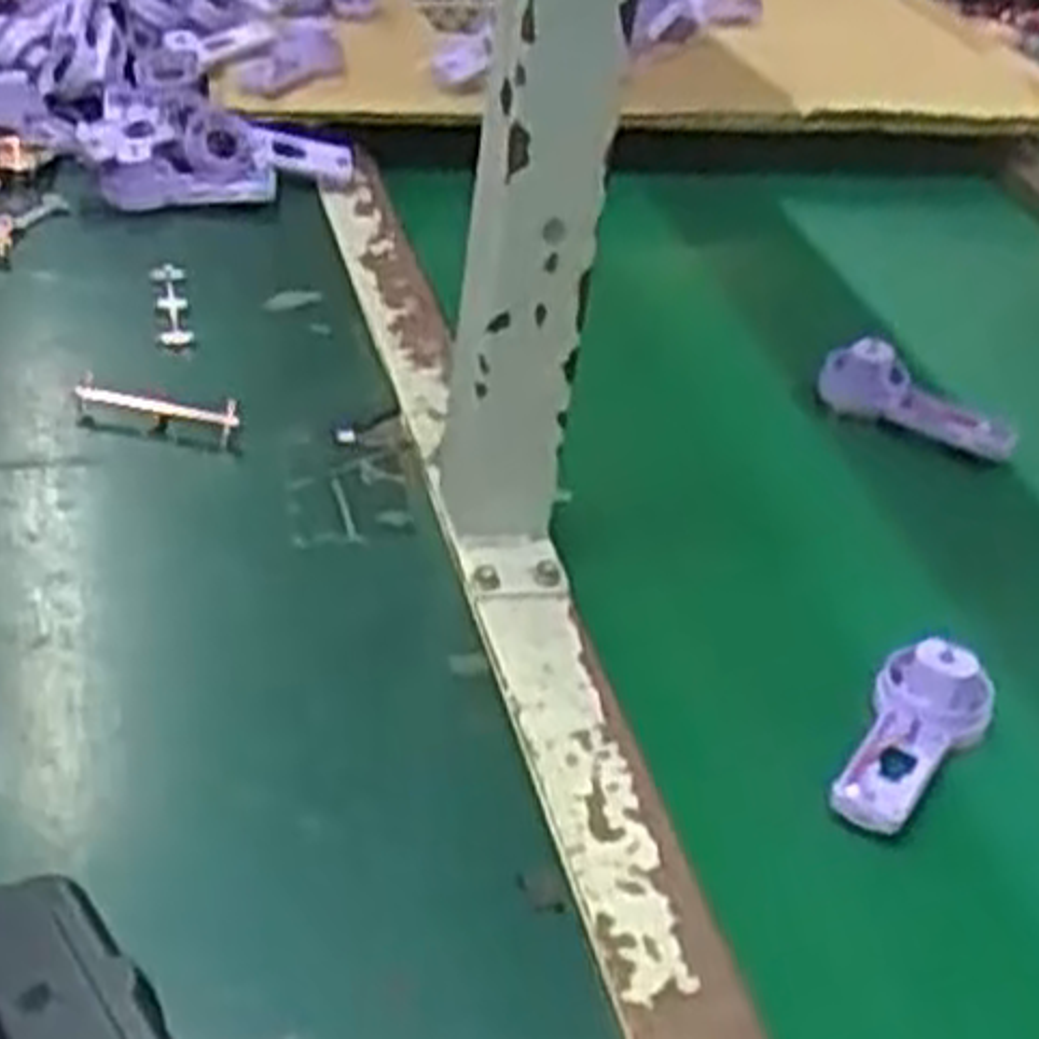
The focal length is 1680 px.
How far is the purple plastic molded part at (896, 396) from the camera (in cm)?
79.9
